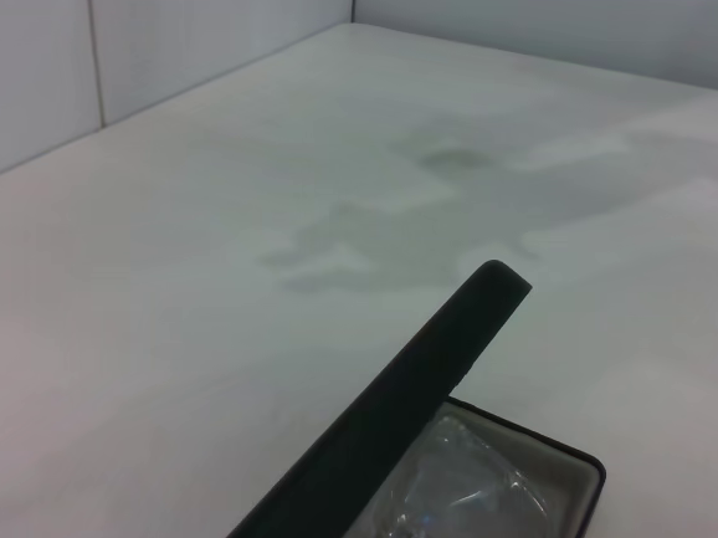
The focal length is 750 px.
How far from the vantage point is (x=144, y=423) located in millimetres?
276

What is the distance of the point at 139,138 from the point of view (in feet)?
1.615

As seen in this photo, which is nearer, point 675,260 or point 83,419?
point 83,419

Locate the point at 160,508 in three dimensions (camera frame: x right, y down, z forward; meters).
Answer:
(-0.063, 0.077, 0.244)

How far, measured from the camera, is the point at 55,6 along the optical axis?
43.4 centimetres

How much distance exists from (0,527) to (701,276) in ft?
1.115

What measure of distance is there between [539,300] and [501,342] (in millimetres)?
43

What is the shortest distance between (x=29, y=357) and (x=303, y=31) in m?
0.485

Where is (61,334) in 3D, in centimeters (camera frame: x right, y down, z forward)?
(-12.3, 2.7, 31.5)

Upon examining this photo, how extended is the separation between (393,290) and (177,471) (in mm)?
144

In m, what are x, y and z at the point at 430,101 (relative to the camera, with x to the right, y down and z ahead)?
(0.056, -0.133, 0.600)

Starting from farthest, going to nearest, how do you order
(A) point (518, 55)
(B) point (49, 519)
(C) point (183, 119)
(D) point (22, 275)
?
(A) point (518, 55) → (C) point (183, 119) → (D) point (22, 275) → (B) point (49, 519)

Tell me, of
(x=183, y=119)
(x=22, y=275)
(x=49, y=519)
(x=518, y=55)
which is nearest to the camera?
(x=49, y=519)

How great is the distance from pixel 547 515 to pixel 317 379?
3.99 inches

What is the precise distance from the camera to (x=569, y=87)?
656mm

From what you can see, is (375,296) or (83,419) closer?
(83,419)

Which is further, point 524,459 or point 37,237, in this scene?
point 37,237

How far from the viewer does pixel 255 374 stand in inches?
11.91

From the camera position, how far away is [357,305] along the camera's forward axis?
0.350 m

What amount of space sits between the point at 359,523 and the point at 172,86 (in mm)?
397

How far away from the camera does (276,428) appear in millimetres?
278

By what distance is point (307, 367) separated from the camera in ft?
1.013

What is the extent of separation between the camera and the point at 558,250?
409mm
